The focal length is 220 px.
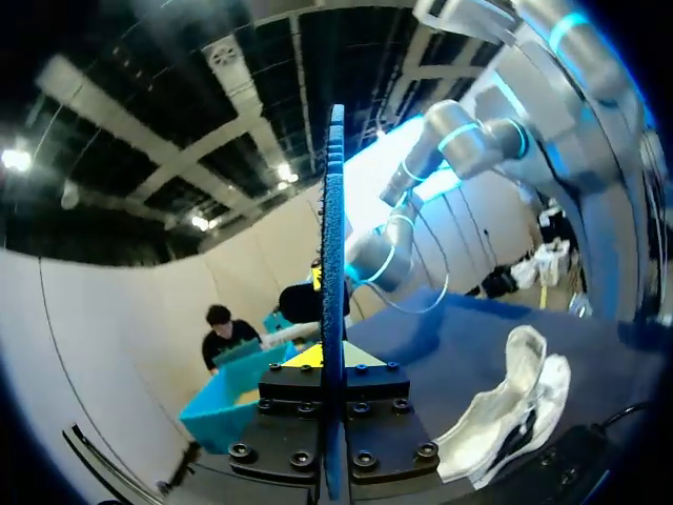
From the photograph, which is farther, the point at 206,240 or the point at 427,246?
the point at 206,240

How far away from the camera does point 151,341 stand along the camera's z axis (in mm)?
1482

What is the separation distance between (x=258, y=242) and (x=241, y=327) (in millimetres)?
1143

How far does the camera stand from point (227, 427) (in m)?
0.35

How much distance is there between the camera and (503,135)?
371mm

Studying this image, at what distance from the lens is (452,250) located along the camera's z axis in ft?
7.25

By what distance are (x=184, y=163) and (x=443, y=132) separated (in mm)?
4759

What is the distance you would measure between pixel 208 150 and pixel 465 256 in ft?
15.41

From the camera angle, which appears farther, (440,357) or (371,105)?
(371,105)

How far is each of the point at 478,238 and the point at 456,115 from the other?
229.3 centimetres

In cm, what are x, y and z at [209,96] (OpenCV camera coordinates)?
(-207.6, -268.8, 252.6)

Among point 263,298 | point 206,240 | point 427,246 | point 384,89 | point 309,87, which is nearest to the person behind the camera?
point 427,246

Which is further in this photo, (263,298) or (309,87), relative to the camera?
(309,87)

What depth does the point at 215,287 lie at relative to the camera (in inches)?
102.62

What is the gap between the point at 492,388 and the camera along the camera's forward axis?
0.28 meters

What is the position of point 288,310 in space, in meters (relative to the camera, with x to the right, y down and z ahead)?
(-0.075, 0.086, 0.350)

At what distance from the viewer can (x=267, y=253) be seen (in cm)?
252.3

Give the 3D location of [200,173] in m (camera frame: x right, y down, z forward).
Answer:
(-2.910, -1.838, 3.935)

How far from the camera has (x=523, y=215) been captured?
6.723ft

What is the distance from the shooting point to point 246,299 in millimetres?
2593

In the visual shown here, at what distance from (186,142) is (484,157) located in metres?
4.55

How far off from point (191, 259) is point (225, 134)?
2616 millimetres

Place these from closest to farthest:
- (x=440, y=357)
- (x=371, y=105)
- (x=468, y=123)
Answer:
(x=468, y=123) < (x=440, y=357) < (x=371, y=105)
